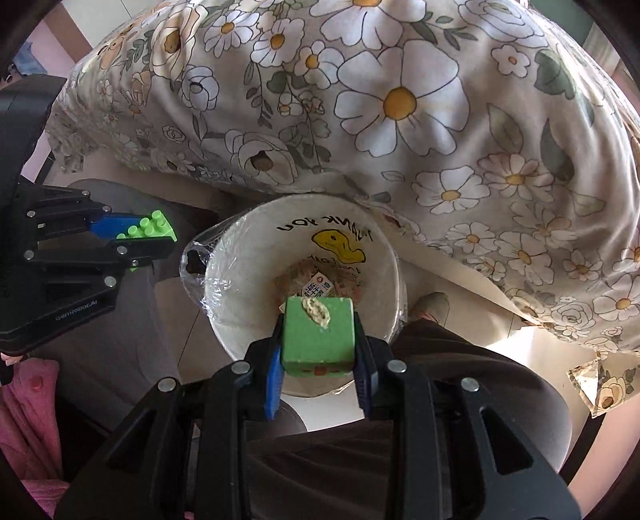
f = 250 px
<question>The spot at pixel (210,271) is how far from the spot at pixel (206,407)? (in cm) Reply in plain English.</question>
<answer>About 25.8 centimeters.</answer>
<question>Need depth of the spot at pixel (293,139) from the camera. (in cm) Reply in plain English.</question>
<answer>17.1 centimeters.</answer>
<question>Please tell me the depth of the spot at pixel (210,271) as seen from the camera. (in cm) Reply in plain English.</question>
<answer>It's roughly 29.3 centimeters from the lens.</answer>
<question>Measure the spot at pixel (521,180) to the spot at pixel (409,440), straight line. (in cm) Reply in plain English.</question>
<answer>approx 15.5 centimeters</answer>
<question>Estimate the distance from the camera to the spot at pixel (341,91). (in cm) Reply in plain English.</question>
<answer>I'd estimate 11.8 centimeters.</answer>
<question>Depth to the spot at pixel (521,180), please. (in cm) Reply in plain English.</question>
<answer>Its depth is about 10.8 centimeters.</answer>
